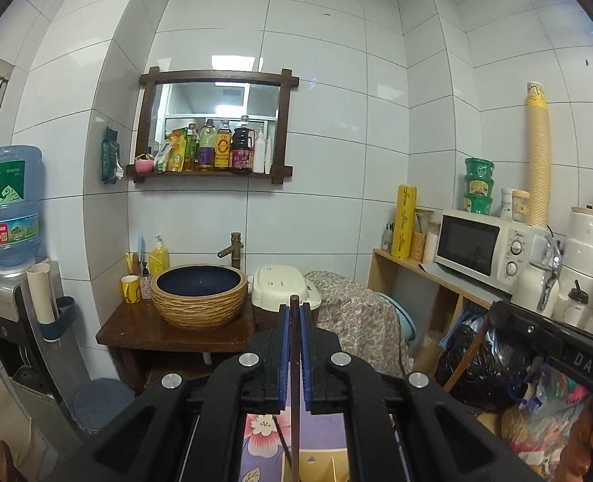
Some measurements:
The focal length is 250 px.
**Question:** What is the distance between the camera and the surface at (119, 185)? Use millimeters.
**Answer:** 866 mm

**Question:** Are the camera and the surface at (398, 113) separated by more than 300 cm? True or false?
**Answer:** false

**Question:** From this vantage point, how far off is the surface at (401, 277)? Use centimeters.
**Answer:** 136.5 cm

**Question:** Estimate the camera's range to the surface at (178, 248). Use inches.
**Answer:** 43.0 in

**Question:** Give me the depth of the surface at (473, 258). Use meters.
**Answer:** 0.790 m

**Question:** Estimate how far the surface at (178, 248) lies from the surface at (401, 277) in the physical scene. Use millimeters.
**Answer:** 1226 mm

